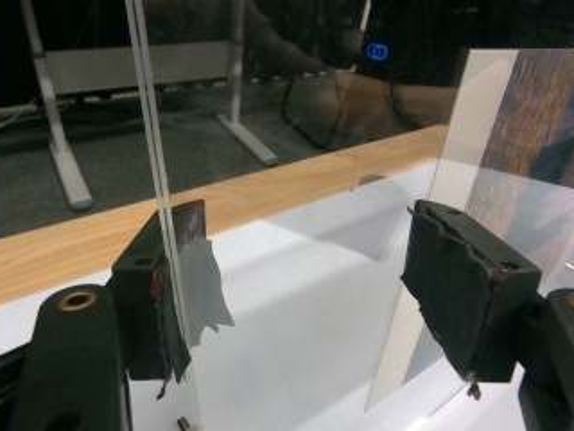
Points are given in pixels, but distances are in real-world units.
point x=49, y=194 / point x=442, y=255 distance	1.45 meters.
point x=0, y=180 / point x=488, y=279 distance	1.61 meters.
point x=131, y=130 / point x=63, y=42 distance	0.42 meters.
